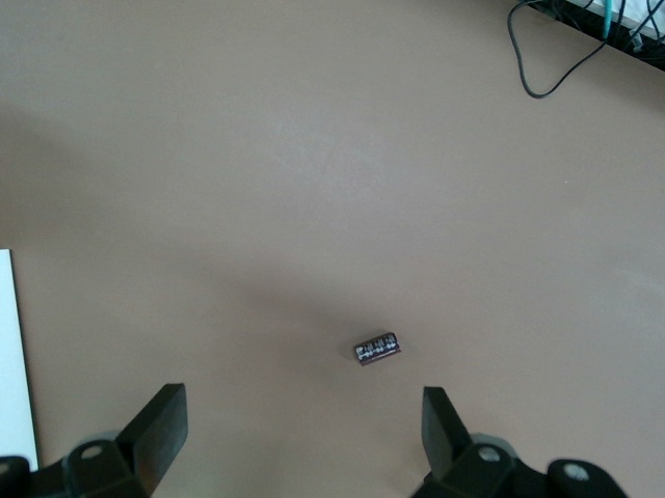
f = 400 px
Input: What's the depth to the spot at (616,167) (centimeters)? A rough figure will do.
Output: 58 cm
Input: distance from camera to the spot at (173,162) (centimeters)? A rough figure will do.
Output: 57 cm
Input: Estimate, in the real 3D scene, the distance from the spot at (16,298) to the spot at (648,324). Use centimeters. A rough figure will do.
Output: 94 cm
